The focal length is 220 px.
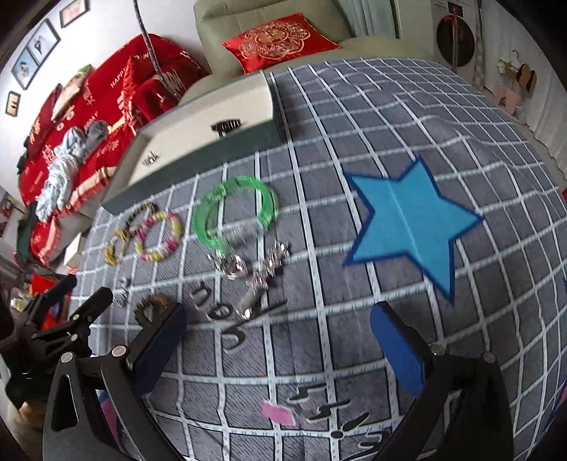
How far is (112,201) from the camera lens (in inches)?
10.05

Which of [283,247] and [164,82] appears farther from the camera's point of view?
[164,82]

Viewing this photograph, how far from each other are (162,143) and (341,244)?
371mm

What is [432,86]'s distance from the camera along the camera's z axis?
8.72 inches

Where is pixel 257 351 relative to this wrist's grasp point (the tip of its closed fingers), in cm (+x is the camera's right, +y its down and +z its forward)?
(-1.5, 4.0, 0.9)

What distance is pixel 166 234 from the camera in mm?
217

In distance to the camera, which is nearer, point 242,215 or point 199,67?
point 242,215

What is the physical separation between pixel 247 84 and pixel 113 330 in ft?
1.425

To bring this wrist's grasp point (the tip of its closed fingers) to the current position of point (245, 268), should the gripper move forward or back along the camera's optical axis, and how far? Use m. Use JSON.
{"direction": "forward", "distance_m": 0.039}

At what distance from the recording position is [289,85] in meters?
0.305

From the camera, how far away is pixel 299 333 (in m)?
0.136

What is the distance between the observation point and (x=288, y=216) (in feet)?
0.591

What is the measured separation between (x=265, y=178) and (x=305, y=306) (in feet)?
0.423

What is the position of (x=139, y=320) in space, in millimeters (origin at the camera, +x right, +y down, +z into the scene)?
(-123, 70, 158)

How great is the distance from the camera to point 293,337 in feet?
0.447

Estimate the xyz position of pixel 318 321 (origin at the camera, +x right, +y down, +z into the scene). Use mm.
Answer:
(27, 52, 137)

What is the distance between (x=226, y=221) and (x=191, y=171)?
9.8 centimetres

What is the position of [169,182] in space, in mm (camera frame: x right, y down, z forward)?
(-140, -78, 250)

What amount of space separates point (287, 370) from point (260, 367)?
0.019 meters

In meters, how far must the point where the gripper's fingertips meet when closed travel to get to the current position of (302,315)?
0.024

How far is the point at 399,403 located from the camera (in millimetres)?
93

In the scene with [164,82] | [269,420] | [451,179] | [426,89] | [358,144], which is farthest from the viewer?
[164,82]

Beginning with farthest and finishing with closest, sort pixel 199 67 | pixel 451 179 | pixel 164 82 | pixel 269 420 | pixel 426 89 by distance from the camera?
pixel 199 67 > pixel 164 82 > pixel 426 89 > pixel 451 179 > pixel 269 420

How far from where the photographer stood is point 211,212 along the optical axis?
210 millimetres

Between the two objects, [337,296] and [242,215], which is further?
[242,215]

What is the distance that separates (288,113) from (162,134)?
0.275m

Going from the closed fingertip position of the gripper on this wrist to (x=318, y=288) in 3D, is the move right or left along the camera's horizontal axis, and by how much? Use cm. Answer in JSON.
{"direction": "right", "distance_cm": 2.7}
